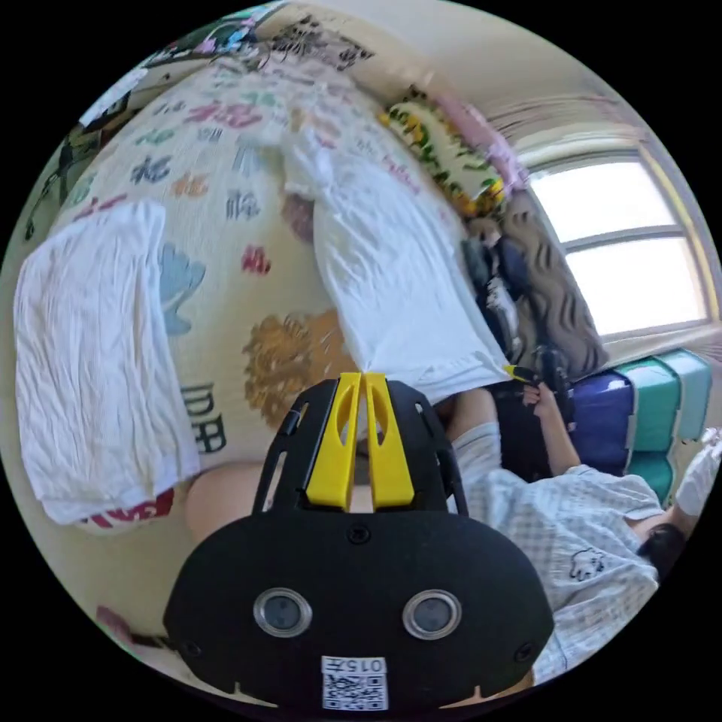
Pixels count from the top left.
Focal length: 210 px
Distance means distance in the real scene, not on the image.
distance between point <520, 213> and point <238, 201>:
171 cm
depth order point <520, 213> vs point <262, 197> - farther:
point <520, 213>
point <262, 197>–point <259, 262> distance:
17 cm
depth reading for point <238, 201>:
28 cm
